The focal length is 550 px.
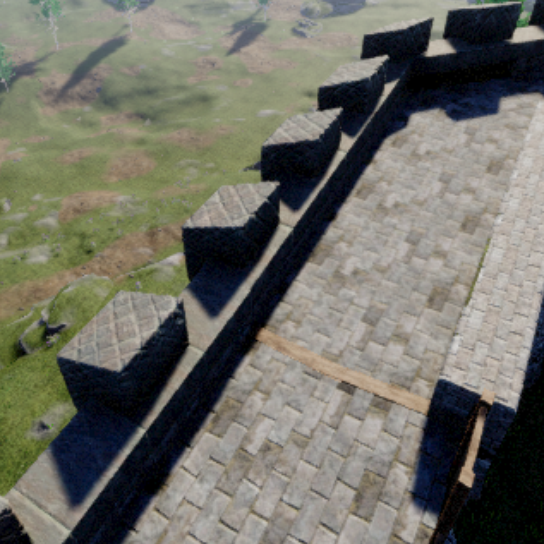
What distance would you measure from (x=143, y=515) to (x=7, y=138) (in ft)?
229

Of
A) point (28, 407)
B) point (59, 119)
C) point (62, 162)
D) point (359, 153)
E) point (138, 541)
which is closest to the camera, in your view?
point (138, 541)

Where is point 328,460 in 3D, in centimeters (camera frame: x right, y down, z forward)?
(76, 255, 816)

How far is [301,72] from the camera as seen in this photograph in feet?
248

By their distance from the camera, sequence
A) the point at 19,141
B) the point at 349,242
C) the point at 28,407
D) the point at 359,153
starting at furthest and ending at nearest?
the point at 19,141, the point at 28,407, the point at 359,153, the point at 349,242

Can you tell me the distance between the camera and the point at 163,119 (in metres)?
69.8

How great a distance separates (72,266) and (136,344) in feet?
124

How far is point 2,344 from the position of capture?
31.0 metres

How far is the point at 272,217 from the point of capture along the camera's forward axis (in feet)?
31.3

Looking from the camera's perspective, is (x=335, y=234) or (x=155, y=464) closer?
(x=155, y=464)

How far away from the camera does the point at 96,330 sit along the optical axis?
24.8ft

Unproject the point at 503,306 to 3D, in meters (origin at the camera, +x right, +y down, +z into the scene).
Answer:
(3.49, 0.46, 8.74)

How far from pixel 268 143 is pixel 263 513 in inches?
259

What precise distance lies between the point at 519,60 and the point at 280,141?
30.6ft

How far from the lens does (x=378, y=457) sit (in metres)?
8.21

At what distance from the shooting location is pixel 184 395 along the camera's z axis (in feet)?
26.1

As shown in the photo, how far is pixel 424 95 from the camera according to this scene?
1531 centimetres

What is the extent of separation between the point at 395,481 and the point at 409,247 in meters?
4.62

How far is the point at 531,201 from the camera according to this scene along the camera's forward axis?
1046 cm

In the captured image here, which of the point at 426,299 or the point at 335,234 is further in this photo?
the point at 335,234

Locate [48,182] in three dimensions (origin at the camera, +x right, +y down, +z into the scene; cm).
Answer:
(-2384, -961, 5650)

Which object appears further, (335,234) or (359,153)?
(359,153)

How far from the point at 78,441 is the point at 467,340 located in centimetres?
549
